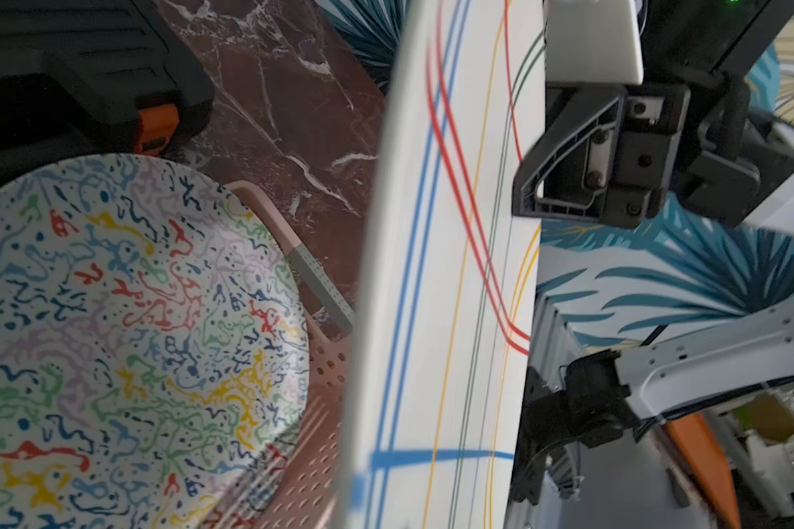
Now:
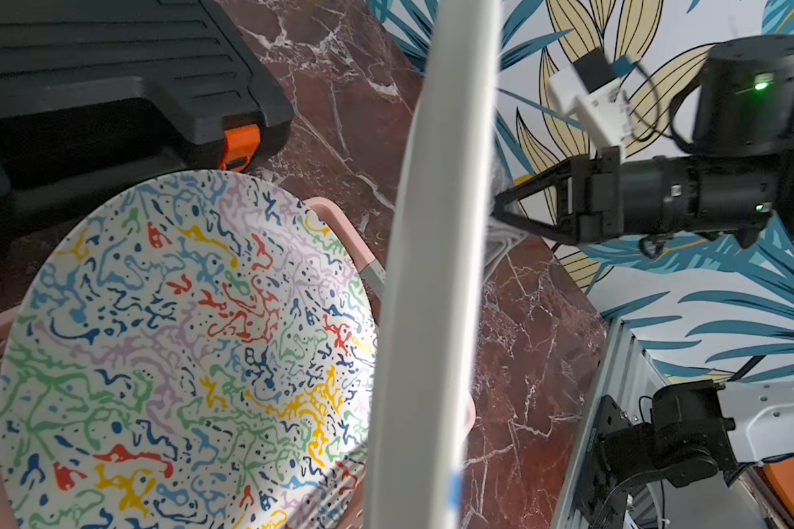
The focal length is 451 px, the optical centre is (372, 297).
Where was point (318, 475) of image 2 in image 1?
[247, 458]
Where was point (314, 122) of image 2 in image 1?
[240, 100]
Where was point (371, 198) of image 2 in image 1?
[302, 180]
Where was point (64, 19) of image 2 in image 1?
out of view
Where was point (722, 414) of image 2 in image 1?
[620, 382]
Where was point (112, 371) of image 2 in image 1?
[15, 367]
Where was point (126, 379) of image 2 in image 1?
[33, 374]
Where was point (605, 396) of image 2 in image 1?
[529, 368]
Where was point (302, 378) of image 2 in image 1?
[228, 364]
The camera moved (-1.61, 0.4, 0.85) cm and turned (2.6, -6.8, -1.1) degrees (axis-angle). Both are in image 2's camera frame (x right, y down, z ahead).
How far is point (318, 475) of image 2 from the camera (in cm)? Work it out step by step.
In image 1: (247, 458)
Lens distortion: small, but non-square pixels can throw off triangulation
Depth by eye ≈ 33.6 cm
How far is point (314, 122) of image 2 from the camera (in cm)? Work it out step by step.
In image 1: (240, 100)
Lens distortion: small, but non-square pixels can throw off triangulation
Depth by eye ≈ 54.5 cm
